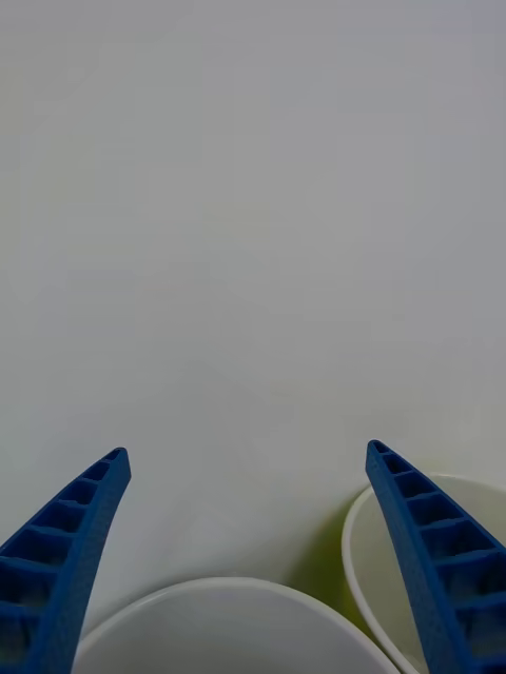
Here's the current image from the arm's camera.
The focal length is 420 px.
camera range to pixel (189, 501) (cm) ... 25.4
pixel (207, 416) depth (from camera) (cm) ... 24.0
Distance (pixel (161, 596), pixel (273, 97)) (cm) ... 29.8
